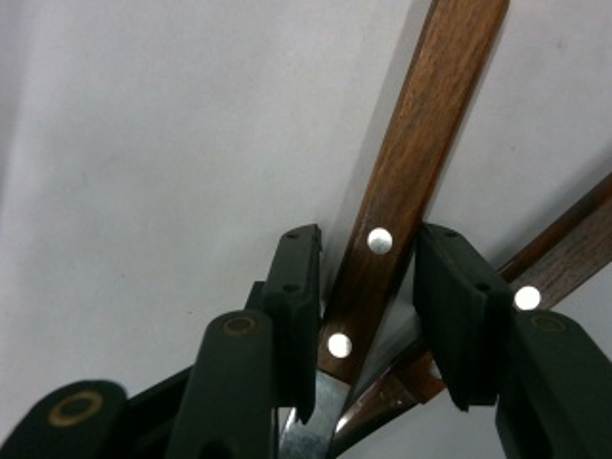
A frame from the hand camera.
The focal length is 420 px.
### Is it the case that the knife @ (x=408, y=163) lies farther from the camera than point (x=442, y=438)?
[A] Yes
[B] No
[B]

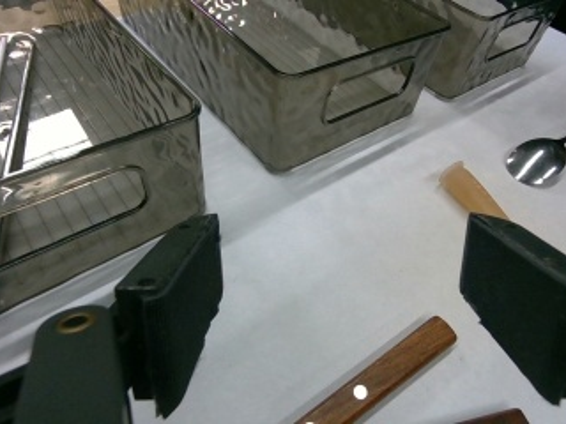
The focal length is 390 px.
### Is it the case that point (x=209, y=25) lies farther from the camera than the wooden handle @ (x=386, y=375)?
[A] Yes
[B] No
[A]

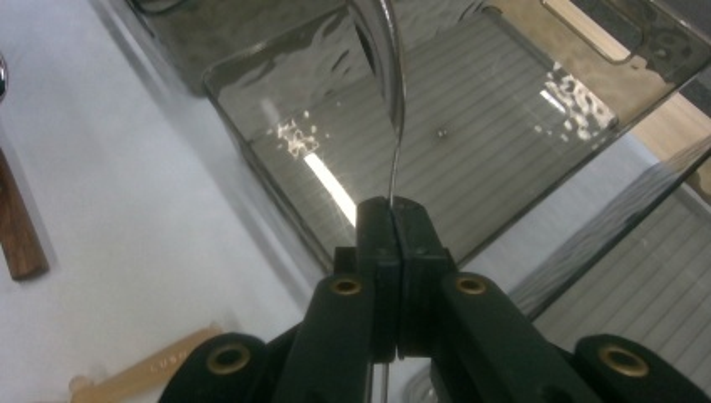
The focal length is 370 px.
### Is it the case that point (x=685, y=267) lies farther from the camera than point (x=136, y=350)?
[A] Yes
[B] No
[A]

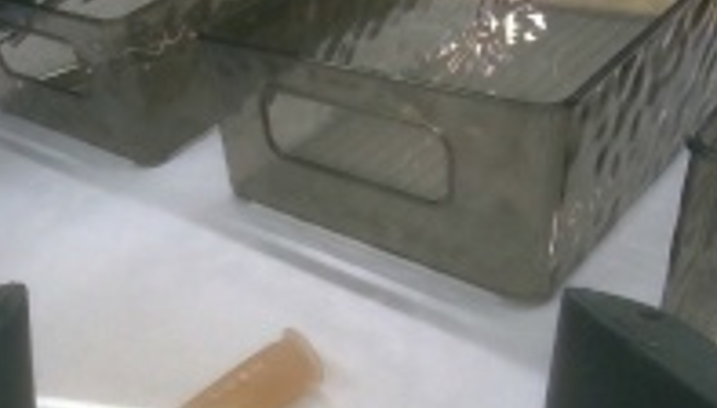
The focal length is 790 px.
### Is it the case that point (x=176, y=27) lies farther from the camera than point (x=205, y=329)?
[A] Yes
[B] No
[A]

